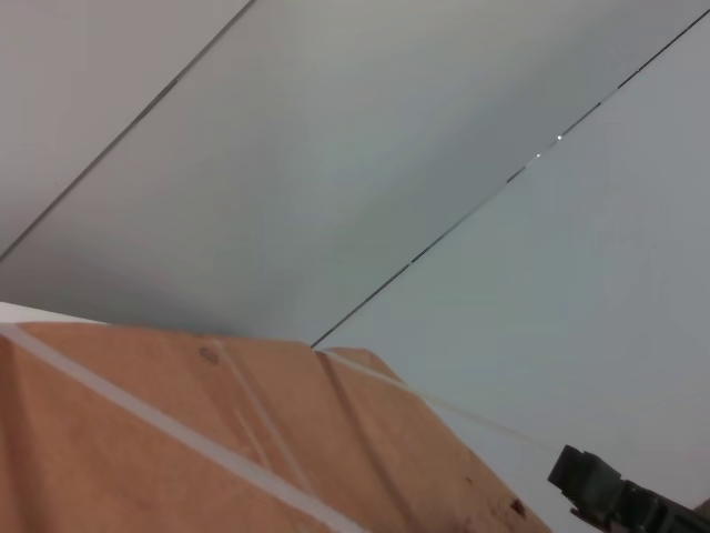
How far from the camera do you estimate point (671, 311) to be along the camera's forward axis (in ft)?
2.19

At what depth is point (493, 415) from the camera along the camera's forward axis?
725 millimetres

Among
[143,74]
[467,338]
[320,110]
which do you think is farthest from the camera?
[467,338]

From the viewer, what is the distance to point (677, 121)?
695mm

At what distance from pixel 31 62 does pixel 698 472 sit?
2.210 feet

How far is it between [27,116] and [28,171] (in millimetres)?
53

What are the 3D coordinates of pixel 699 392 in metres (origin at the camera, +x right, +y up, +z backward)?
(0.333, -0.117, -0.646)

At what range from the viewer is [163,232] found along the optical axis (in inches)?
26.39

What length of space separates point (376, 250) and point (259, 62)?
27.4 cm

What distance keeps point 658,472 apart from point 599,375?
0.10 meters

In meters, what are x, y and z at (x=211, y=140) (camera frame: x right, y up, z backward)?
(-0.125, 0.118, -0.620)

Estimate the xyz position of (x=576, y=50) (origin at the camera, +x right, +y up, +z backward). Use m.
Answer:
(0.232, 0.223, -0.693)

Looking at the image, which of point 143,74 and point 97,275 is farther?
point 97,275

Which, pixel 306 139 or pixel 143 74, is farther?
pixel 306 139

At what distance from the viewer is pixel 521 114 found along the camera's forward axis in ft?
2.37

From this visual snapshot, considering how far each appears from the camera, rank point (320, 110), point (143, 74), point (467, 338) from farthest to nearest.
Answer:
point (467, 338) > point (320, 110) > point (143, 74)

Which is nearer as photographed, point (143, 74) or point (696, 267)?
point (143, 74)

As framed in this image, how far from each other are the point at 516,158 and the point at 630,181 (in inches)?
4.85

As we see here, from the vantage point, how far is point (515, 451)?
27.93 inches

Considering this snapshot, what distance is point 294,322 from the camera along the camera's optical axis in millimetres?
816

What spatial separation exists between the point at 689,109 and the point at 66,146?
0.60 m

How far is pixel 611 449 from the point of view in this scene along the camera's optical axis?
0.67m

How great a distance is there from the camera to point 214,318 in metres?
0.77
